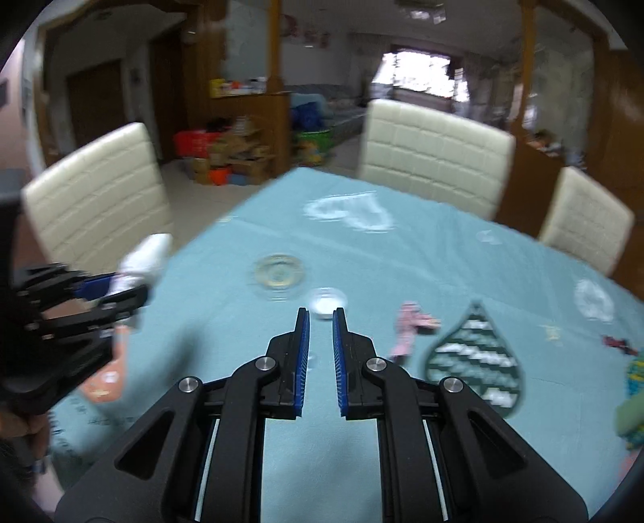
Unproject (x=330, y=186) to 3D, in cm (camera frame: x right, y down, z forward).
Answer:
(2.0, -15.9, 53.7)

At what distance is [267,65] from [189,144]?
1.127m

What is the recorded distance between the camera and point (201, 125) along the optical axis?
7.054ft

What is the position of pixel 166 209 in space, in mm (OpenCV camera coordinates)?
(-450, -141, 608)

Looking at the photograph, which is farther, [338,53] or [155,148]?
[338,53]

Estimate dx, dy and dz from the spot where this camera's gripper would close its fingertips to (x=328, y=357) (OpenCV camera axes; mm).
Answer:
(6, 66, 116)

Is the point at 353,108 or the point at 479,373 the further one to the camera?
the point at 353,108

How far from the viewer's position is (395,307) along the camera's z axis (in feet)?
0.968

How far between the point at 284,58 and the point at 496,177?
3.618m

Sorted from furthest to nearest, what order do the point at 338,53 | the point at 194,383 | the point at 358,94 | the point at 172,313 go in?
the point at 358,94
the point at 338,53
the point at 172,313
the point at 194,383

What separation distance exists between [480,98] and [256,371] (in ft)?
19.210

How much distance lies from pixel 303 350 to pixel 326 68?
509.2cm

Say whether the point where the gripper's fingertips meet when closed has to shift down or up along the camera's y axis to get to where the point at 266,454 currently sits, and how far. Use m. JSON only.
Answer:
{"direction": "down", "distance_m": 0.136}

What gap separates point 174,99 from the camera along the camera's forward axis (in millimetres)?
2523

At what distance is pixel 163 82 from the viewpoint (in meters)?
2.232

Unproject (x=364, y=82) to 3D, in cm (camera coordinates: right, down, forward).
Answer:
(98.8, -404.6, 460.0)

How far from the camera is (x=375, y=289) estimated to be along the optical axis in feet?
1.042

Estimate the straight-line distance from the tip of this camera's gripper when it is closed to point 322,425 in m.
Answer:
0.130

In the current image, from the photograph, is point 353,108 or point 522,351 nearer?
point 522,351

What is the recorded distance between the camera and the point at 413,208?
1.580 ft

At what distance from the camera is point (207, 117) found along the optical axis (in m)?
2.094

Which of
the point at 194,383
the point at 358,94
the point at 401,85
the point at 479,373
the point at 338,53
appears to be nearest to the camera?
the point at 194,383

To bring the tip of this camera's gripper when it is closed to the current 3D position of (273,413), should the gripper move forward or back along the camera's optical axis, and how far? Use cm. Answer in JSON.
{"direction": "back", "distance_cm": 6.6}

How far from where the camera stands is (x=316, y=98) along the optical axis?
2377 mm

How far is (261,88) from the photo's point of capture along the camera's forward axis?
6.145 ft

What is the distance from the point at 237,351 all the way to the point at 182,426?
21.1 cm

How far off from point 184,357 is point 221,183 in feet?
7.715
